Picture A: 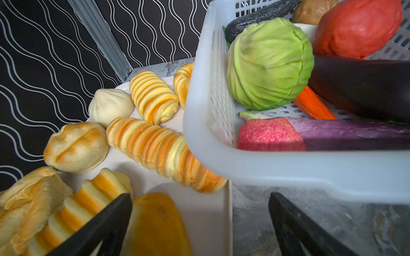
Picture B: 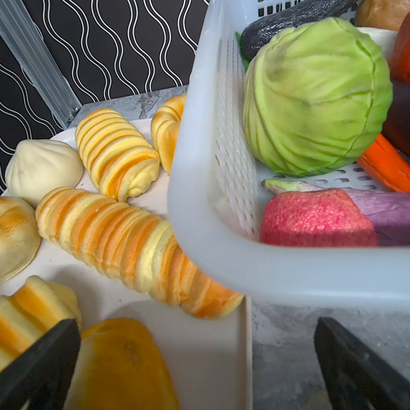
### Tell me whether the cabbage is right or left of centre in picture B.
right

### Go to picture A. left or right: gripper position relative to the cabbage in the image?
left

